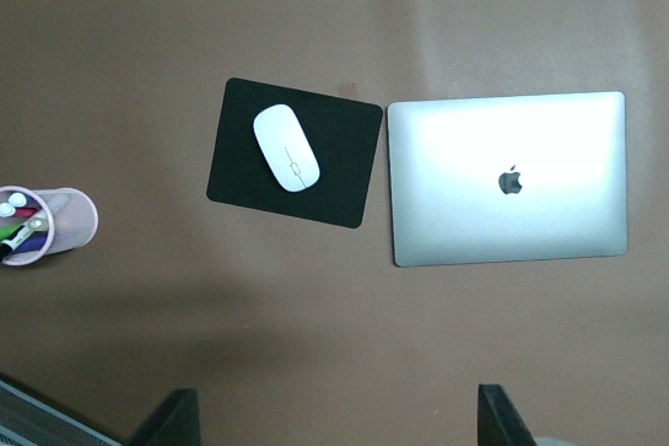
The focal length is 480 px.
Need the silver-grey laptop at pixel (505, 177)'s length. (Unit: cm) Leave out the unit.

30

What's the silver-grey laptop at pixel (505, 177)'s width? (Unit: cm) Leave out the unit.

21

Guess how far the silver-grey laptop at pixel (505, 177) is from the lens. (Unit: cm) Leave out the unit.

61

